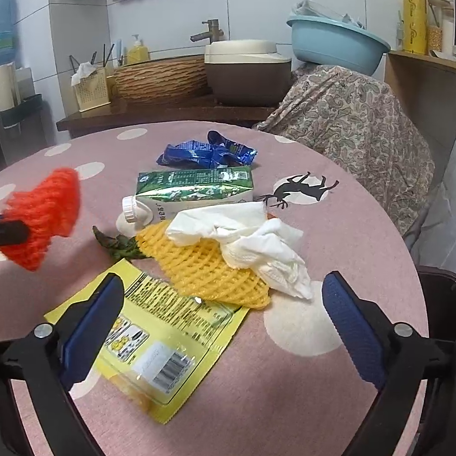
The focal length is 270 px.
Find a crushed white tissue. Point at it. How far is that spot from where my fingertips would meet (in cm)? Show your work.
Where the fingertips would meet: pixel (225, 275), depth ≈ 12.9 cm
Crushed white tissue: pixel (255, 243), depth ≈ 17.2 cm
Ahead = object depth − fingertip depth = 17.2 − 12.9 = 4.3 cm
Right of the fingertips ≈ 2.0 cm
Down from the fingertips ≈ -0.9 cm
Total distance = √(ahead² + right² + down²) = √(4.3² + 2.0² + (-0.9)²) = 4.8 cm
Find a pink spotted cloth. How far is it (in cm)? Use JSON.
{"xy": [271, 416], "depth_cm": 12.1}
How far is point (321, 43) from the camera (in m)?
0.642
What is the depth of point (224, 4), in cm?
91.3
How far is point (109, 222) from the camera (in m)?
0.294
